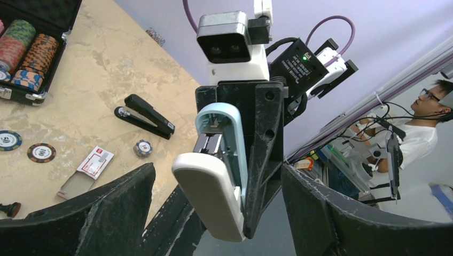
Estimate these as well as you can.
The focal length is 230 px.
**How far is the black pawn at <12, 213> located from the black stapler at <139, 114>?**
about 12.2 inches

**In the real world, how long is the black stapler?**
about 5.4 inches

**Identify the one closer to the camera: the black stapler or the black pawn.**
the black pawn

